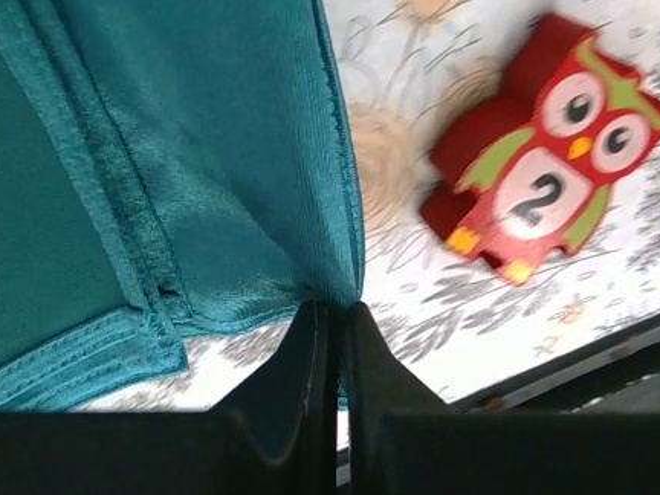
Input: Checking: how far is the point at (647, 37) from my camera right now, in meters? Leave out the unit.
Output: 0.19
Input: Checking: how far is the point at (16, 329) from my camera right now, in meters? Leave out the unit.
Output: 0.18
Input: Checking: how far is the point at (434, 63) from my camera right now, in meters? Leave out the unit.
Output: 0.17
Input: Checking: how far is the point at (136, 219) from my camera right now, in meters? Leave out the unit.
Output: 0.17
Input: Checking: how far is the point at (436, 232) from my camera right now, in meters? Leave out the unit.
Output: 0.19
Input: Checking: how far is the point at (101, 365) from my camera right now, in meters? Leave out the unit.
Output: 0.19
